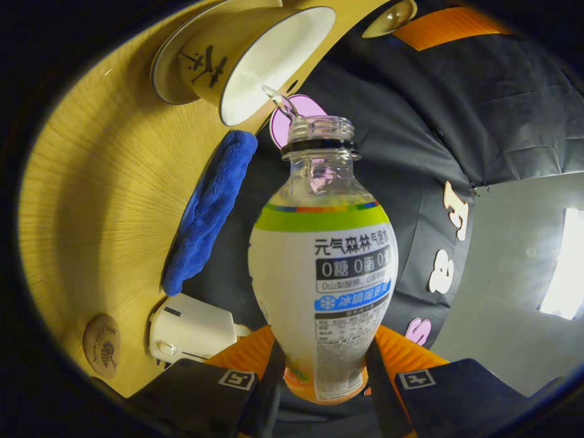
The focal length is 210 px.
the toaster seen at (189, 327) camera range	205 mm
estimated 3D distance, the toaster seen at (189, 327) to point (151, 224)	151 mm
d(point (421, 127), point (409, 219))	408 mm
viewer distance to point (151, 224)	162 mm
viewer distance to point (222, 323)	271 mm
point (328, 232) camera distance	64 mm
